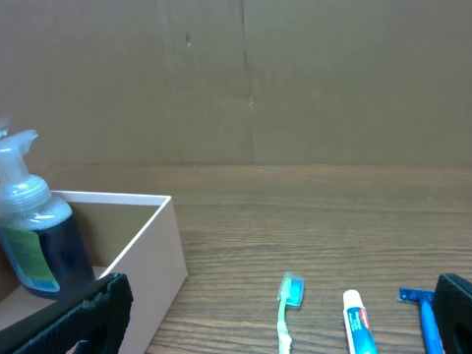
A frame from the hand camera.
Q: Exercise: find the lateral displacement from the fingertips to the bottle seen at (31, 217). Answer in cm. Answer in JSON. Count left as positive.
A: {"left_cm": 23.0}
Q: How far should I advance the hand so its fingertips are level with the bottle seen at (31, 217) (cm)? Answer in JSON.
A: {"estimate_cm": 17.8}
